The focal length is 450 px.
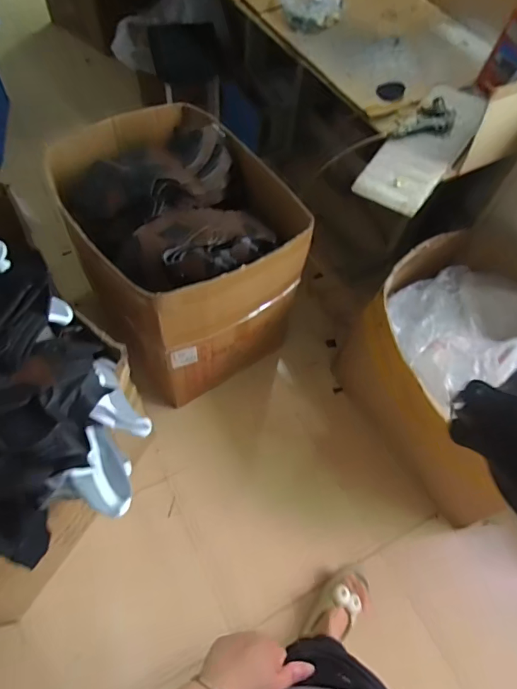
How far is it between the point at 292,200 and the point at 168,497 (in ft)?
3.118

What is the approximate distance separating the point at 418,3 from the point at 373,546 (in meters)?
1.856

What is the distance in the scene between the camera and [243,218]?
1240mm

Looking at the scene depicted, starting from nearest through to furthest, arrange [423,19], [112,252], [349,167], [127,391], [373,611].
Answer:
[127,391] < [112,252] < [373,611] < [423,19] < [349,167]

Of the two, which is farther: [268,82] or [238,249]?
[268,82]

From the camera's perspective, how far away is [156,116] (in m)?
1.368

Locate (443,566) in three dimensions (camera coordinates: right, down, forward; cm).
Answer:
(55.6, 66.8, 134.8)

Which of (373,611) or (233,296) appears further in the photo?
(373,611)

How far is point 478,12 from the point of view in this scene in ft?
5.192

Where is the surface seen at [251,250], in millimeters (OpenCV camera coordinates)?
(-18, -237, 1130)

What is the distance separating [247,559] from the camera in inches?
54.04

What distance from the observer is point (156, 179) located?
120.5 cm

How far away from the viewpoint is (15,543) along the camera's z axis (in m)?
0.771

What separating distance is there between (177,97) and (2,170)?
88.1 centimetres

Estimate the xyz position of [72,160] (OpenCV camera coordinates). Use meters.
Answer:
(-0.537, -0.530, 1.292)

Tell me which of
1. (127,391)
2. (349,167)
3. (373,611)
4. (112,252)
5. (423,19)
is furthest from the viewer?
(349,167)

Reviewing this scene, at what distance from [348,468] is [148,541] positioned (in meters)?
0.669

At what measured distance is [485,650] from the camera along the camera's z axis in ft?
4.023

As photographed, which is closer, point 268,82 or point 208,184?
point 208,184

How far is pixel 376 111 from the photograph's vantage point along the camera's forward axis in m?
1.270

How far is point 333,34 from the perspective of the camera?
133.9cm

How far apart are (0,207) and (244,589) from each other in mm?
1360

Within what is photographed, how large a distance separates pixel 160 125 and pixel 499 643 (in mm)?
1776
